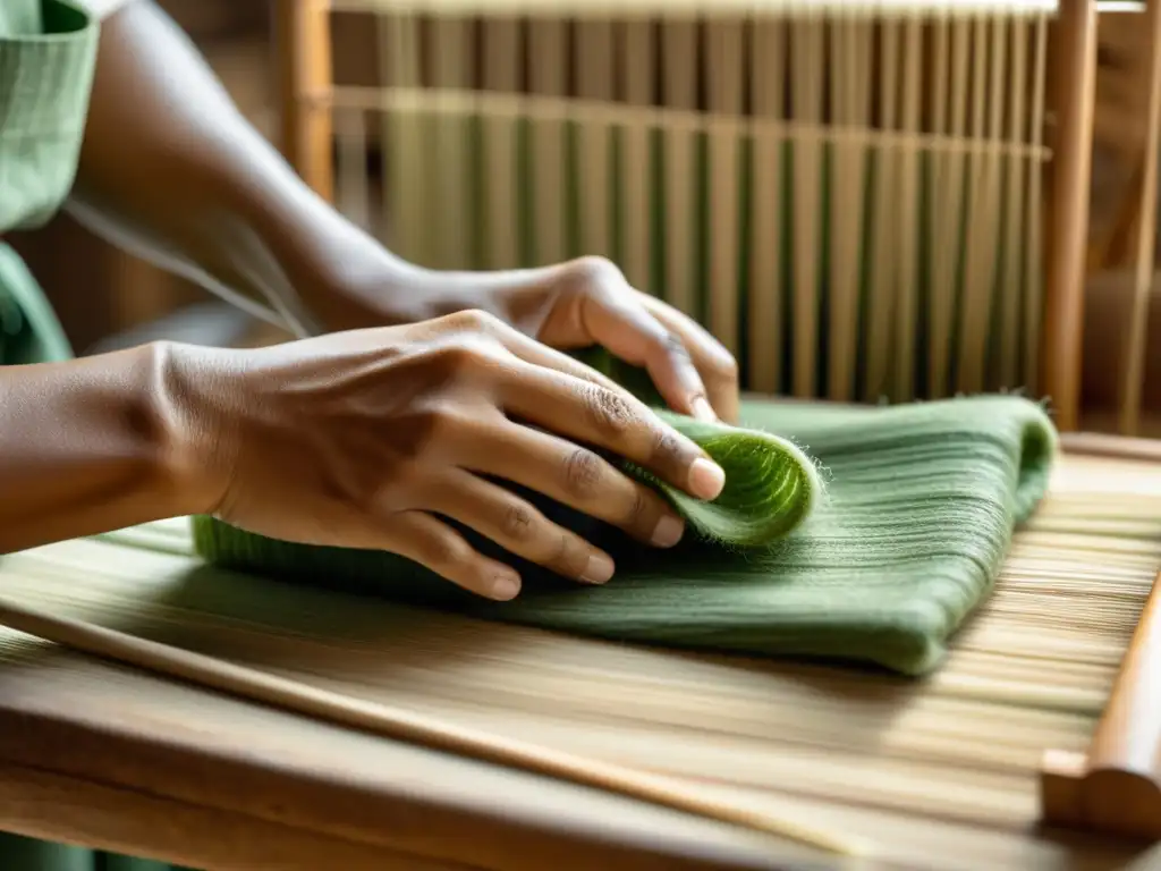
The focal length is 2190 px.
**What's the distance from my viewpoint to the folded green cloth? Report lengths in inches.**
~30.0 in

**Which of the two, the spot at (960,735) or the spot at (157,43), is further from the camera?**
the spot at (157,43)

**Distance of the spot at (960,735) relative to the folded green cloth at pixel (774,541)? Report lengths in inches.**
~4.6 in

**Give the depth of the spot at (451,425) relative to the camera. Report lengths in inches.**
~28.9 in

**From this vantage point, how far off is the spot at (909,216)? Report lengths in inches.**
~39.7 in

